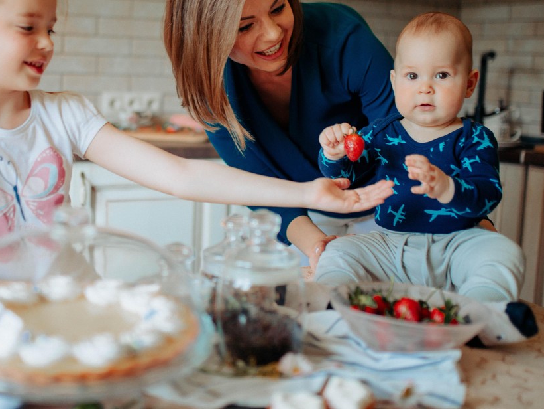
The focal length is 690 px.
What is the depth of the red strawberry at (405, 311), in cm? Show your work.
Endpoints: (392, 310), (421, 310)
Real size ~ 4.1 cm
Size in pixels = 421 - 392 = 29 px
Depth = focal length * real size / size in pixels = 690 * 4.1 / 29 = 97.6 cm
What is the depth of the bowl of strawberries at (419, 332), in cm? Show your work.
Endpoints: (339, 315), (489, 315)
Real size ~ 21.8 cm
Size in pixels = 489 - 339 = 150 px
Depth = focal length * real size / size in pixels = 690 * 21.8 / 150 = 100.3 cm
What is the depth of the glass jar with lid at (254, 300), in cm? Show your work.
Endpoints: (256, 211), (263, 368)
Real size ~ 21.2 cm
Size in pixels = sqrt((263 - 256)**2 + (368 - 211)**2) = 157 px
Depth = focal length * real size / size in pixels = 690 * 21.2 / 157 = 93.2 cm
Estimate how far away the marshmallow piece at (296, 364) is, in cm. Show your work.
Endpoints: (276, 365), (312, 365)
Real size ~ 4.6 cm
Size in pixels = 312 - 276 = 36 px
Depth = focal length * real size / size in pixels = 690 * 4.6 / 36 = 88.2 cm
